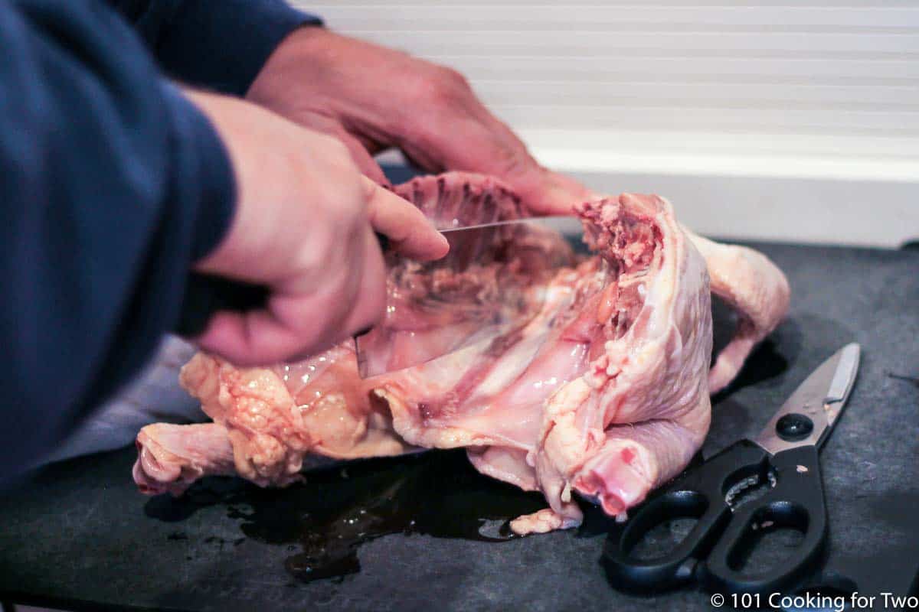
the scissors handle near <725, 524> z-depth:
52.6 cm
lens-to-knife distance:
63.4 cm
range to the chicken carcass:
59.3 cm
